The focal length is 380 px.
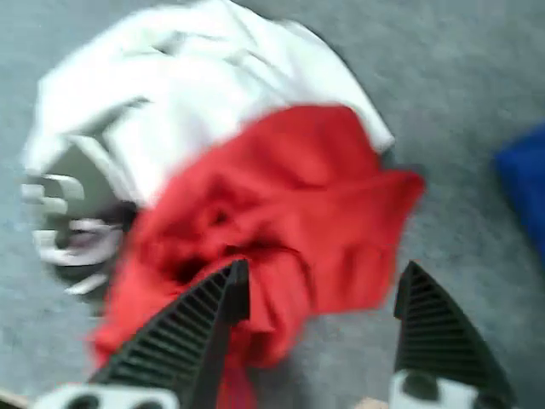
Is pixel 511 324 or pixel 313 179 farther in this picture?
pixel 511 324

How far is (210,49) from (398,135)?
0.466ft

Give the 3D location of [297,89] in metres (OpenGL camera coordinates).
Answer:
(0.018, 0.080, -0.263)

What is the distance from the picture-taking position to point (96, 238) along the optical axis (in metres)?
0.227

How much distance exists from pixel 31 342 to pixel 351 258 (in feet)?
0.926

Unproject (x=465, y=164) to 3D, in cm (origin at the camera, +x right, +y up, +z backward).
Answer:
(13.2, 2.8, -26.3)

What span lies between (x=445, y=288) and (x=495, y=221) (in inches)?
2.16

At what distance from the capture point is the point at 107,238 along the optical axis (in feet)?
0.744

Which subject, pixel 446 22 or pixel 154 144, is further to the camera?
pixel 446 22

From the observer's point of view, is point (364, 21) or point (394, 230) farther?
point (364, 21)

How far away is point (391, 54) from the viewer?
28.1cm

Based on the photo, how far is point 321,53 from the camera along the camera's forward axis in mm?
277

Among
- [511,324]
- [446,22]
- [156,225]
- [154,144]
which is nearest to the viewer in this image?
[156,225]

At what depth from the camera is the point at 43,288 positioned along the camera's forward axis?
13.11 inches

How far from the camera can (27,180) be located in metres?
0.350

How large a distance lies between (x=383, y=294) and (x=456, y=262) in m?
0.053

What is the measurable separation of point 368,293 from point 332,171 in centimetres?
8.9

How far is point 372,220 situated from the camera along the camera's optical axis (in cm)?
22.4

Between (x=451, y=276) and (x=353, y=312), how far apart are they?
0.228 ft

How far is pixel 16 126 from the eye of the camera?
0.359m

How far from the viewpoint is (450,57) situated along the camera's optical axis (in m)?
0.272

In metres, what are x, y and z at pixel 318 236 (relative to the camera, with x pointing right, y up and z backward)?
(0.026, -0.018, -0.219)

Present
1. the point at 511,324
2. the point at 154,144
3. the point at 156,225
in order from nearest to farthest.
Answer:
the point at 156,225, the point at 154,144, the point at 511,324
